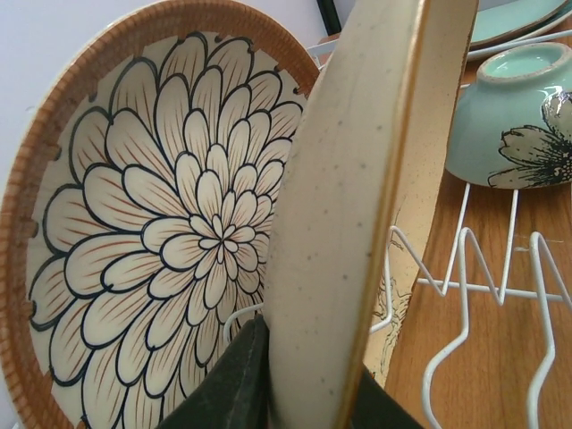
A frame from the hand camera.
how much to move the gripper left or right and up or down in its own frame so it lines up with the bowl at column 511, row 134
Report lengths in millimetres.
146 millimetres to the right, 25 millimetres up.

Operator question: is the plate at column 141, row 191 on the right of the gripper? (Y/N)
N.

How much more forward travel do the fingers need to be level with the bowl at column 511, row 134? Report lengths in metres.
0.157 metres.

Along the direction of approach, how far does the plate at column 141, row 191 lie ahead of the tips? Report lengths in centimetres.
5.5 centimetres.

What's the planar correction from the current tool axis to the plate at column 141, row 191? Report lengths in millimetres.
57 millimetres to the left, 23 millimetres up.

